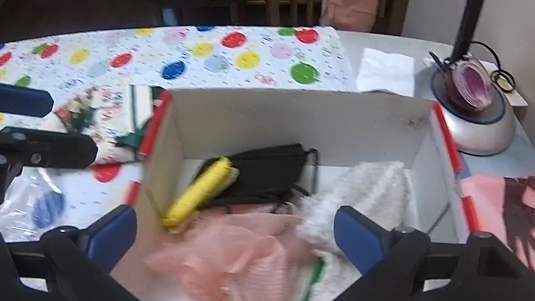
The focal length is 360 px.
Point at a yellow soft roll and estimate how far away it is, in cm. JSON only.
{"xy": [200, 194], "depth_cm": 32.7}
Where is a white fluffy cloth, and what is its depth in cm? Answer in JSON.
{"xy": [365, 198], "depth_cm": 26.9}
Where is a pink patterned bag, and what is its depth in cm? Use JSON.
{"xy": [533, 222], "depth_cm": 28.7}
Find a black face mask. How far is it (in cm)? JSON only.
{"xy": [269, 165], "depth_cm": 34.6}
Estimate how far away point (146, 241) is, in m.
0.29
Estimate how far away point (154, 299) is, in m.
0.29
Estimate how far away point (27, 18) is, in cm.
248.2
